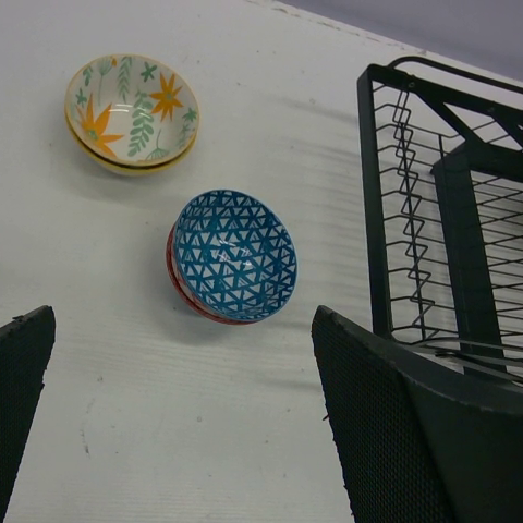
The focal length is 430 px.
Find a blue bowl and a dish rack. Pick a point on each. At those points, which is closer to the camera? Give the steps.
Blue bowl: pixel (232, 245), depth ≈ 40.9 cm
Dish rack: pixel (454, 299), depth ≈ 47.5 cm
Compare the depths: 40.9 < 47.5
Closer: blue bowl
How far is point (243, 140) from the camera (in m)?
0.486
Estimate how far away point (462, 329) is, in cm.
45.6
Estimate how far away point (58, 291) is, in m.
0.376
